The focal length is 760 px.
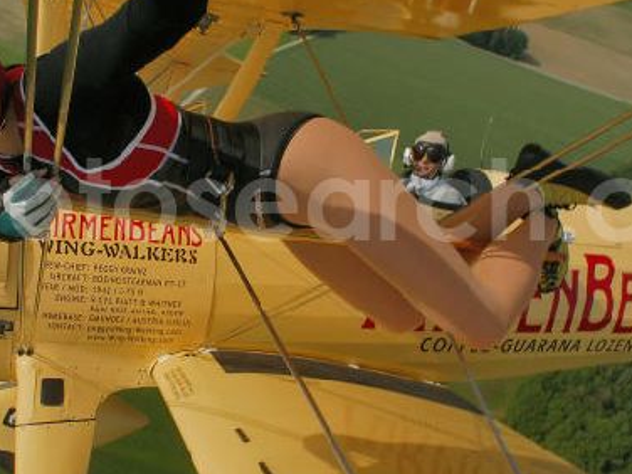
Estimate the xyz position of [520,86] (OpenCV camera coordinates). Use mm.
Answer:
(4220, -3226, 17301)

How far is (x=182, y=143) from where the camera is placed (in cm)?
228

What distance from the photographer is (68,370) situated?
151 inches

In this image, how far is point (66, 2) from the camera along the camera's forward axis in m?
4.92

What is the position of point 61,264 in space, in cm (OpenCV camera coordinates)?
(-133, 14, 376)

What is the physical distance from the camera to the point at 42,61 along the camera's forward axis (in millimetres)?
2130

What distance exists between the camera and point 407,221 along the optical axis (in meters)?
2.31

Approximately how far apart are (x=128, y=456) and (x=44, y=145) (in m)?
3.81

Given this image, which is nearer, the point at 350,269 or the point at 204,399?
the point at 350,269

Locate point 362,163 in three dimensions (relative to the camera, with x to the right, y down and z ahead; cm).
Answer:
(12, -21, 226)

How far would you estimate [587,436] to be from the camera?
6.38m

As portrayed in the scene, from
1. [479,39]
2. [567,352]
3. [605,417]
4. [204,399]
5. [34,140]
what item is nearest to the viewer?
[34,140]

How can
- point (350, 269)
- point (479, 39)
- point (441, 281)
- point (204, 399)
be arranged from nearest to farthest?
point (441, 281)
point (350, 269)
point (204, 399)
point (479, 39)

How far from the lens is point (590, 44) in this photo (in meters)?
21.7

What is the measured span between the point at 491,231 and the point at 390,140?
289 centimetres

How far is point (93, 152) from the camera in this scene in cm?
212

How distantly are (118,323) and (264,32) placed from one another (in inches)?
69.9

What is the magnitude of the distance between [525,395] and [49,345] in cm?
437

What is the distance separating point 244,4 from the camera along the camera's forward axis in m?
3.53

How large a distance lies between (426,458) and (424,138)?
1820 mm

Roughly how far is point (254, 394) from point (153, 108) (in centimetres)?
214

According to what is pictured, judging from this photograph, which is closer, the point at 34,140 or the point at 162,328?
the point at 34,140

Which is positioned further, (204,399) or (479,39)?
(479,39)
